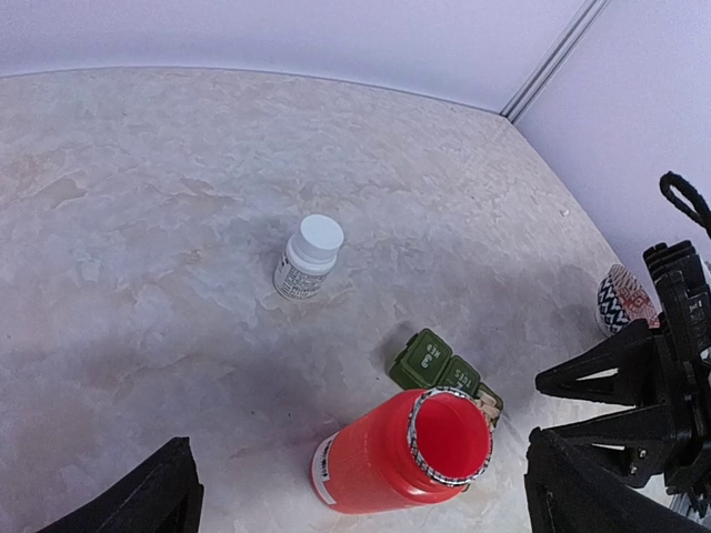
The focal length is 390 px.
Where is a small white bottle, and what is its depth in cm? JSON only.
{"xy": [309, 255], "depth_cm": 23.8}
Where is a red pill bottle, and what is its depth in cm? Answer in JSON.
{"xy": [411, 454], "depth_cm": 13.2}
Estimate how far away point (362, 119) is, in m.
0.469
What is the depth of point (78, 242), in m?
0.221
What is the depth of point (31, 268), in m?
0.194
